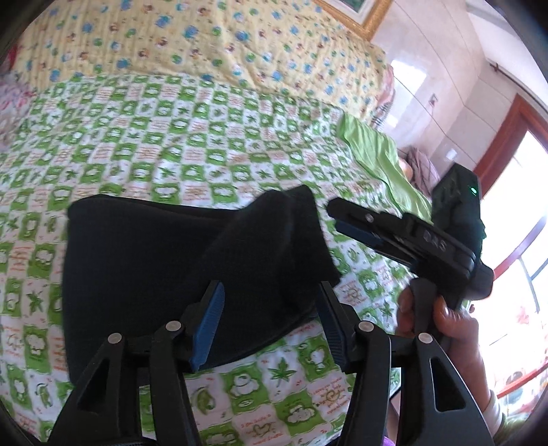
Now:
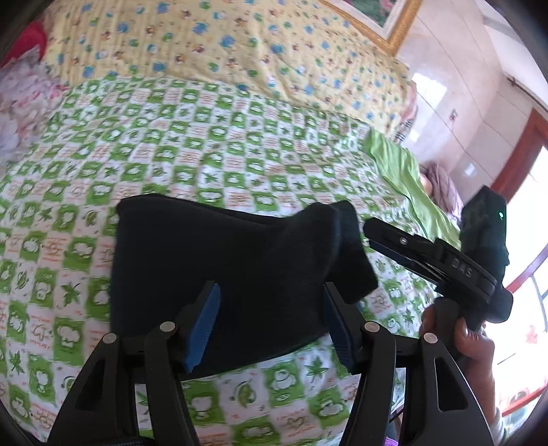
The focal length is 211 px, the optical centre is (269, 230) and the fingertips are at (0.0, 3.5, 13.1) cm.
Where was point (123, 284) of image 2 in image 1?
[74, 289]
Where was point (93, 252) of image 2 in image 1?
[53, 258]
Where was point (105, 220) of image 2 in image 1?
[64, 225]
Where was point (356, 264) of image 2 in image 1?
[315, 253]
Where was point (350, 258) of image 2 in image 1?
[307, 247]
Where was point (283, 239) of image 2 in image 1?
[231, 233]
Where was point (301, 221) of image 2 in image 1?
[251, 212]
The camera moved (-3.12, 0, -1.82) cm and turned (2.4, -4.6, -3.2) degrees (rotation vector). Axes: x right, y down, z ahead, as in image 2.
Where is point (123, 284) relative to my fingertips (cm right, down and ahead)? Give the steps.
Match in image 1: (74, 289)
Lens distortion: too large to triangulate
Estimated depth ≈ 12.9 cm
Right of the camera ≈ -11.2 cm
Down from the camera ≈ 4.1 cm
From the fingertips = (right, down, depth) - fingertips = (-11.2, 4.1, 12.9) - (0.0, 3.5, 13.1) = (-11.2, 0.6, -0.2) cm
If I closed now, would that point be between the fingertips? no
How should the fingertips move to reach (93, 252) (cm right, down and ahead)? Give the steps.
Match in image 1: (53, 258)
Lens distortion: too large to triangulate
Estimated depth ≈ 16.7 cm
Right of the camera ≈ -18.9 cm
Down from the camera ≈ 2.4 cm
From the fingertips = (right, down, depth) - fingertips = (-18.9, 2.4, 16.7) - (0.0, 3.5, 13.1) = (-18.9, -1.1, 3.6) cm
If I closed now, would that point be between the fingertips? no
